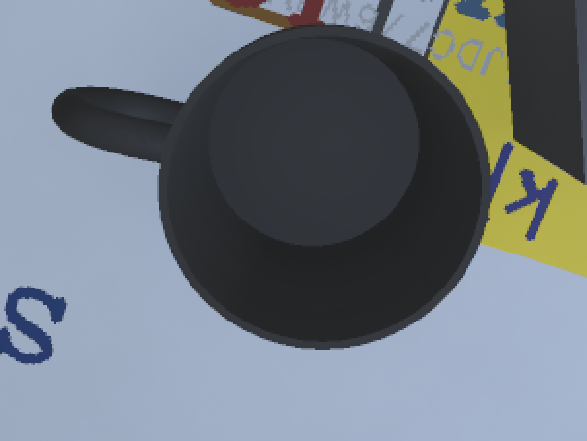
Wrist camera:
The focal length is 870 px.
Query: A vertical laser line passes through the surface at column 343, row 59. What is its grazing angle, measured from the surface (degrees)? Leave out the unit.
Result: 90
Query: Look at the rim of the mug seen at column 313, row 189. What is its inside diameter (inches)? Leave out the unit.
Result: 2.8
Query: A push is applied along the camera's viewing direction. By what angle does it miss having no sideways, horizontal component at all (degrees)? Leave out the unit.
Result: 15
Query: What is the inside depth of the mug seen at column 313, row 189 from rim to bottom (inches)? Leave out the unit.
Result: 2.7
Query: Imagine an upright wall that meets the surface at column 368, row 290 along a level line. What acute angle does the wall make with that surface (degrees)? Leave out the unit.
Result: 2
